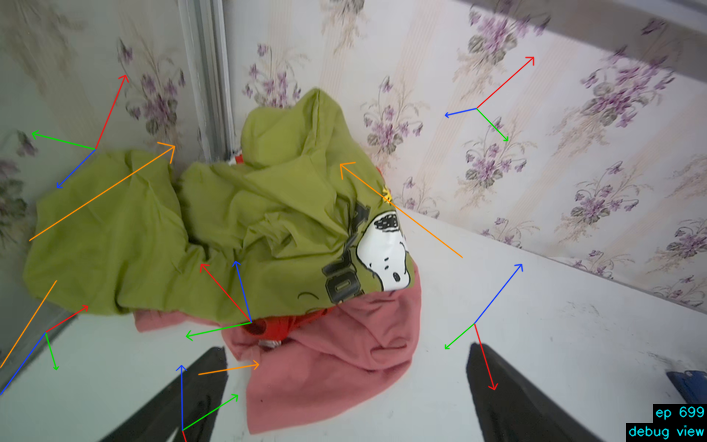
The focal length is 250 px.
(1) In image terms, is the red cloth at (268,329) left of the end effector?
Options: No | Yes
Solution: Yes
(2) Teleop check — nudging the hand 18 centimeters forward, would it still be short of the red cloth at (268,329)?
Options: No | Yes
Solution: No
